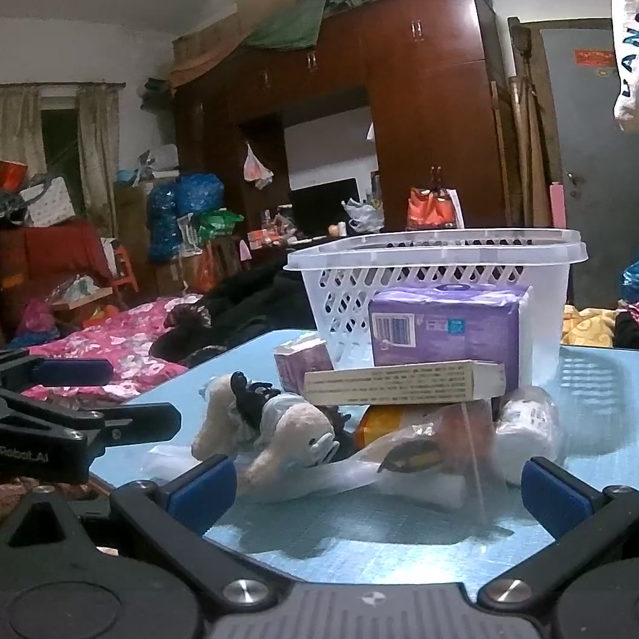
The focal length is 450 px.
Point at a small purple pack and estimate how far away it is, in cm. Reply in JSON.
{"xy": [453, 322], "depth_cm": 30.9}
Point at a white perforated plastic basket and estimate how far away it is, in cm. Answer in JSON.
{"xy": [343, 272], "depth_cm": 40.6}
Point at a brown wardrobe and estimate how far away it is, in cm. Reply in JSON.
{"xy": [420, 55], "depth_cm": 223.1}
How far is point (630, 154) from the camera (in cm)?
218.4
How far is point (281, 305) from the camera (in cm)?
151.3
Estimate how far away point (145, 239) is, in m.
3.189
